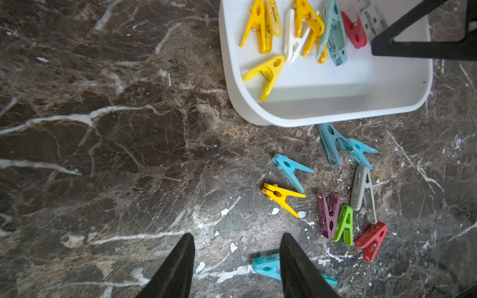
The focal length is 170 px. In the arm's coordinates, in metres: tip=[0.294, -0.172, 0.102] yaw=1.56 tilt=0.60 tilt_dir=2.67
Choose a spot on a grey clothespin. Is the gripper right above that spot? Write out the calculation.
Grey clothespin: pixel (361, 193)
Where the gripper would land: (212, 204)
Offset right in the image ≈ 0.201 m
Offset up in the image ≈ 0.002 m
Image right, in the arm's axes = (cos(yaw), sin(yaw)) = (cos(1.56), sin(1.56)) = (0.011, 1.000)
Image up, in the arm's axes = (-sin(yaw), cos(yaw)) = (-1.000, 0.011)
Move = offset right × image right + offset up × image up = 0.201 × (0.011, 1.000) + 0.002 × (-1.000, 0.011) = (0.000, 0.201) m
New position = tip + move = (0.294, -0.172) + (0.000, 0.201) = (0.294, 0.029) m
Distance to move = √(0.000² + 0.201²) = 0.201 m
Lined up (within 0.02 m)? 0.201 ≥ 0.02, so no
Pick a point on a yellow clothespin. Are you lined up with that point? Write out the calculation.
Yellow clothespin: pixel (277, 194)
Where the gripper would land: (212, 204)
Offset right in the image ≈ 0.078 m
Offset up in the image ≈ 0.007 m
Image right, in the arm's axes = (cos(yaw), sin(yaw)) = (cos(1.56), sin(1.56)) = (0.011, 1.000)
Image up, in the arm's axes = (-sin(yaw), cos(yaw)) = (-1.000, 0.011)
Move = offset right × image right + offset up × image up = 0.078 × (0.011, 1.000) + 0.007 × (-1.000, 0.011) = (-0.006, 0.078) m
New position = tip + move = (0.294, -0.172) + (-0.006, 0.078) = (0.288, -0.094) m
Distance to move = √((-0.006)² + 0.078²) = 0.078 m
Lined up (within 0.02 m)? 0.078 ≥ 0.02, so no
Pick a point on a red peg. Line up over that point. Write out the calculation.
Red peg: pixel (371, 239)
Where the gripper would land: (212, 204)
Offset right in the image ≈ 0.222 m
Offset up in the image ≈ -0.060 m
Image right, in the arm's axes = (cos(yaw), sin(yaw)) = (cos(1.56), sin(1.56)) = (0.011, 1.000)
Image up, in the arm's axes = (-sin(yaw), cos(yaw)) = (-1.000, 0.011)
Move = offset right × image right + offset up × image up = 0.222 × (0.011, 1.000) + (-0.060) × (-1.000, 0.011) = (0.062, 0.221) m
New position = tip + move = (0.294, -0.172) + (0.062, 0.221) = (0.356, 0.049) m
Distance to move = √(0.062² + 0.221²) = 0.230 m
Lined up already (within 0.02 m)? 0.230 ≥ 0.02, so no
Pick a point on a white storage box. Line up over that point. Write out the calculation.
White storage box: pixel (375, 86)
Where the gripper would land: (212, 204)
Offset right in the image ≈ 0.235 m
Offset up in the image ≈ 0.144 m
Image right, in the arm's axes = (cos(yaw), sin(yaw)) = (cos(1.56), sin(1.56)) = (0.011, 1.000)
Image up, in the arm's axes = (-sin(yaw), cos(yaw)) = (-1.000, 0.011)
Move = offset right × image right + offset up × image up = 0.235 × (0.011, 1.000) + 0.144 × (-1.000, 0.011) = (-0.141, 0.237) m
New position = tip + move = (0.294, -0.172) + (-0.141, 0.237) = (0.153, 0.065) m
Distance to move = √((-0.141)² + 0.237²) = 0.276 m
Lined up already (within 0.02 m)? 0.276 ≥ 0.02, so no
